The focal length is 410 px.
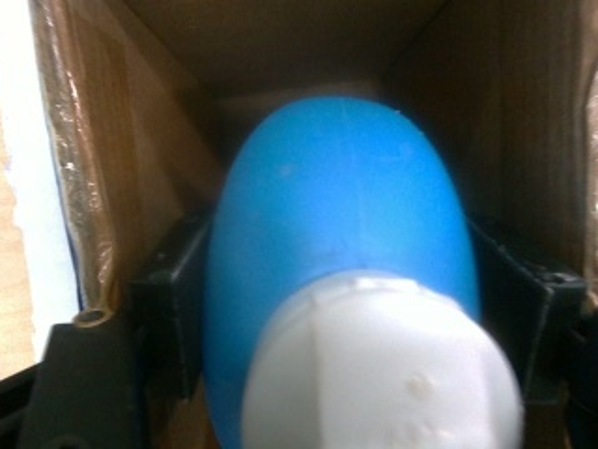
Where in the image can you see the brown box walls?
(501, 96)

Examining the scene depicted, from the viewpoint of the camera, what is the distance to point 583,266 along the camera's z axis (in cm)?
6.8

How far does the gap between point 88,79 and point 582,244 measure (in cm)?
9.3

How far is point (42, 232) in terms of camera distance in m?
0.24

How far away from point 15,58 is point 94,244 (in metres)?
0.23

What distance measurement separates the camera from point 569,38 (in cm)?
7.6

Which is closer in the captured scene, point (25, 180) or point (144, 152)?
point (144, 152)

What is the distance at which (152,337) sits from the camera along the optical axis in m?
0.07

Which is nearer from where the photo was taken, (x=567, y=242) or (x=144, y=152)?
(x=567, y=242)

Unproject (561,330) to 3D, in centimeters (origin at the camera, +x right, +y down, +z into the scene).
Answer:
(4.6, 1.8, 7.0)

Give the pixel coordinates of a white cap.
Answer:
(378,365)

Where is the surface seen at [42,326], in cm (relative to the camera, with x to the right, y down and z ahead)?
(-16.1, 6.4, 25.2)

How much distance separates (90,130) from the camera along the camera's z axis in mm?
76

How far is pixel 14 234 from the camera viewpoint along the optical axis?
25.2 cm

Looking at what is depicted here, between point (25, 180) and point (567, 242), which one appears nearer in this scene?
point (567, 242)

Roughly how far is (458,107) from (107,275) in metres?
0.09

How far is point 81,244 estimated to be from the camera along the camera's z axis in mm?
75

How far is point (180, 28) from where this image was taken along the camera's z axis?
0.11m
